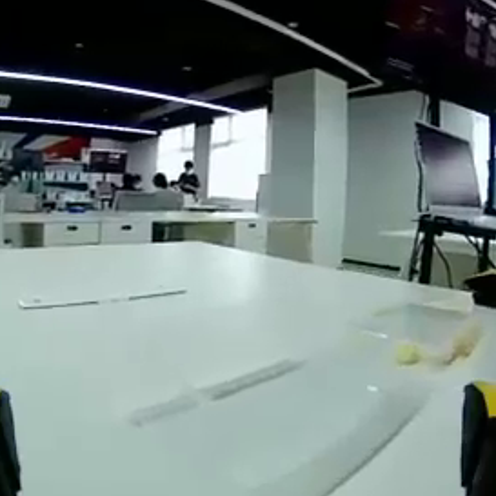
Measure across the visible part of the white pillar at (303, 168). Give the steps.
Real size ≈ 96.8 cm
Edges: (271, 168), (346, 168)
Size in pixels = 346 - 271 = 75 px
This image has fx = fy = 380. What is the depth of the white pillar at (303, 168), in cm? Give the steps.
Depth = focal length × real size / size in pixels = 380 × 96.8 / 75 = 490.5 cm
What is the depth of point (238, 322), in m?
0.53
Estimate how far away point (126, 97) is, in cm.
553.9
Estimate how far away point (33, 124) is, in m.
5.67
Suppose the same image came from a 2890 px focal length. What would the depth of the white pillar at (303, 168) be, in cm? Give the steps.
Depth = focal length × real size / size in pixels = 2890 × 96.8 / 75 = 3730.0 cm
